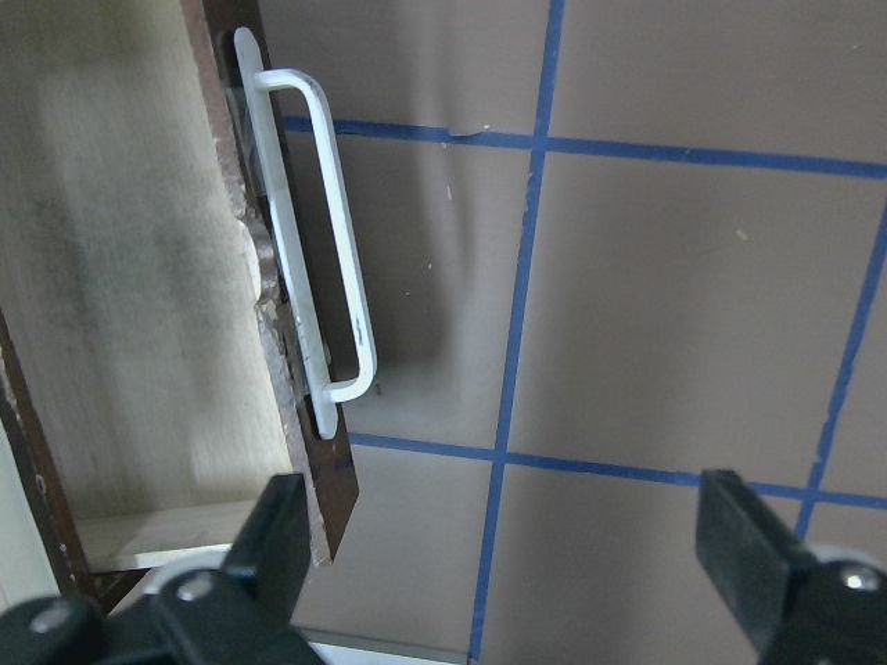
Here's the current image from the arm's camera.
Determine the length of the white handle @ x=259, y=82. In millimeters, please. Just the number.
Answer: 164
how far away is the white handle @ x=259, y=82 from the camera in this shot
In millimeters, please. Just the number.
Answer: 301
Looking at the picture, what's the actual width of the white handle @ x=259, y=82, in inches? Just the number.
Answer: 1.4
